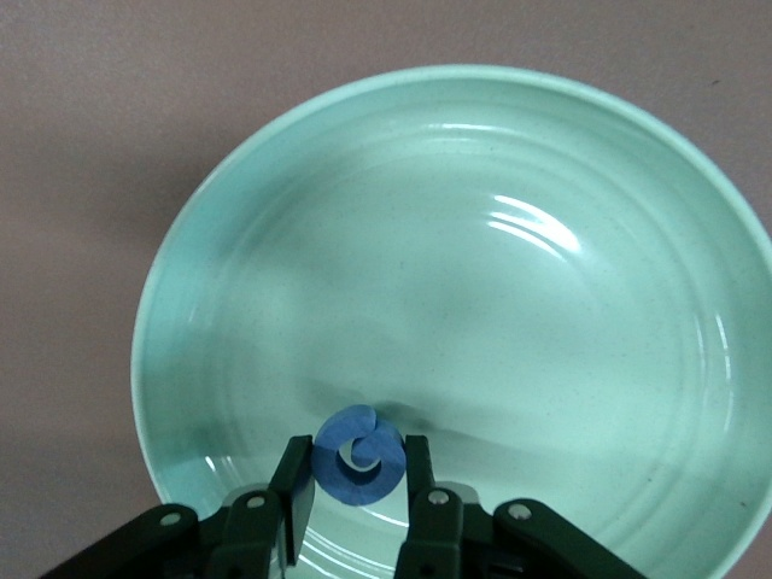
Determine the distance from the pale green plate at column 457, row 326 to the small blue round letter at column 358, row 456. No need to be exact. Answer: 53 mm.
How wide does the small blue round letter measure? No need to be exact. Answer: 31 mm.
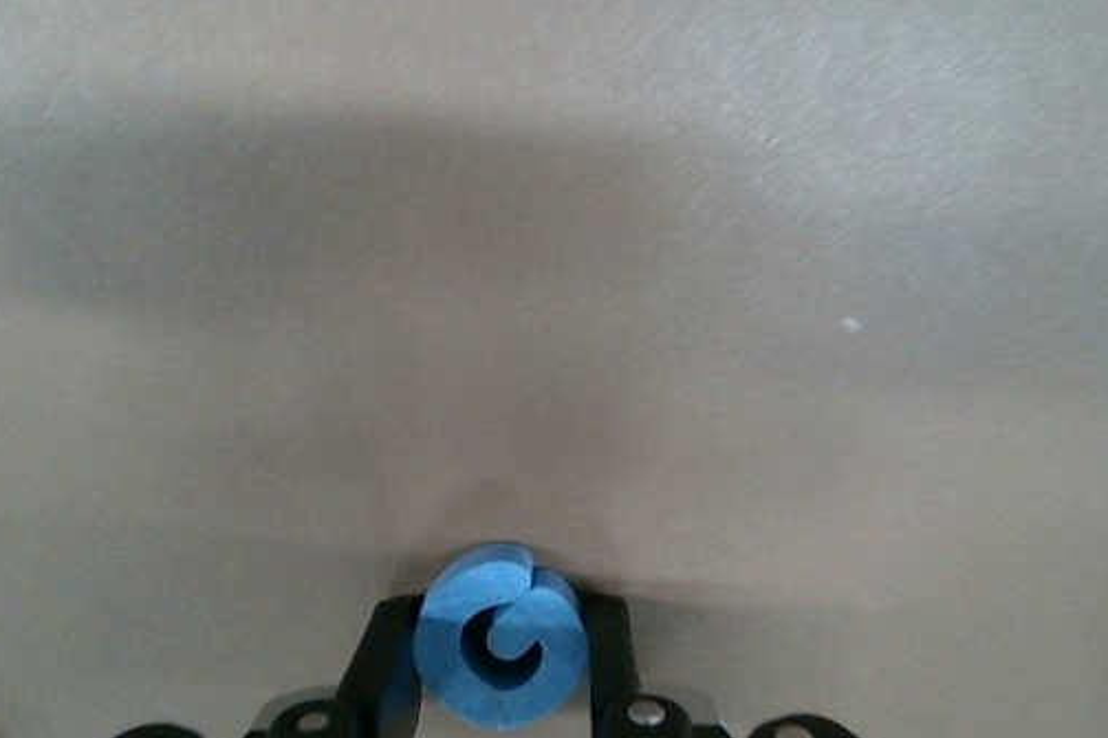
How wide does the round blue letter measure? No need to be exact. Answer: 31 mm.
